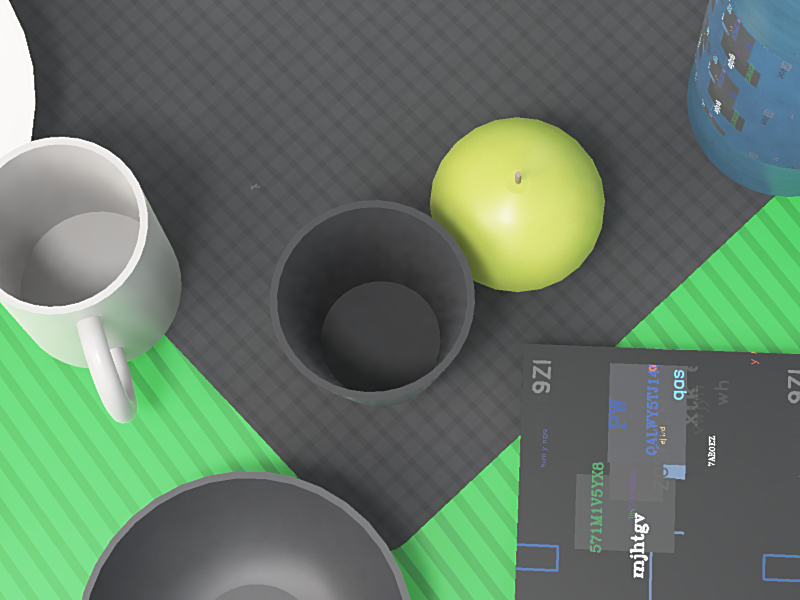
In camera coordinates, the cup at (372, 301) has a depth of 96 centimetres.
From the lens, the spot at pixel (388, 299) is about 96 centimetres away.
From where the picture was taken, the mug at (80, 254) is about 97 centimetres away.
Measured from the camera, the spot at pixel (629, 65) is 99 centimetres away.
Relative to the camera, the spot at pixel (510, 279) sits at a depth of 92 centimetres.
